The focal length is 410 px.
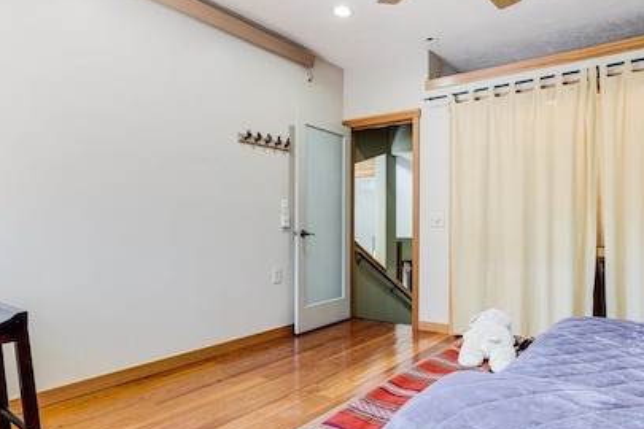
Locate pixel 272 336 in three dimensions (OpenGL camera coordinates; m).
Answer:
(-0.39, -1.09, -3.78)

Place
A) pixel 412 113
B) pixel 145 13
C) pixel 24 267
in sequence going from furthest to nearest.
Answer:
pixel 412 113
pixel 145 13
pixel 24 267

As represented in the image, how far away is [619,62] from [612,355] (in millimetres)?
2714

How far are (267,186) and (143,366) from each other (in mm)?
1652

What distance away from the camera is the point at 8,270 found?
2.53 metres

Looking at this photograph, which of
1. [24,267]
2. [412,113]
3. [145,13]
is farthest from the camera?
[412,113]

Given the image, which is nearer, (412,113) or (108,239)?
(108,239)

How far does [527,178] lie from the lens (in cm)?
330

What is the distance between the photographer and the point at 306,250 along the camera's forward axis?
4.02 metres

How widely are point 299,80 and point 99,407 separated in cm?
299

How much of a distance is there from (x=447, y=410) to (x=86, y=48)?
9.65ft

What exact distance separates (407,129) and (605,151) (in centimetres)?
325

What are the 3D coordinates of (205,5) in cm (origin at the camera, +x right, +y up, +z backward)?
(-80, 152, -329)

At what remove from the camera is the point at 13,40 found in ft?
8.49

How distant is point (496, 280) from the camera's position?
11.3 ft

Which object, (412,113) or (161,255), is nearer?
(161,255)

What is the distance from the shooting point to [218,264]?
3.44 m

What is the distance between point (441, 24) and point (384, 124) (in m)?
1.17

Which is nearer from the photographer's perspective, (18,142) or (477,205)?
(18,142)

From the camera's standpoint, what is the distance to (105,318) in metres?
2.84

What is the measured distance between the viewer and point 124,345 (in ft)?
9.55

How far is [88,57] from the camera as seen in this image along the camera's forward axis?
9.32ft

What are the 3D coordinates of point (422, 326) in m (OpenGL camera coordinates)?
(1.01, -1.10, -3.90)
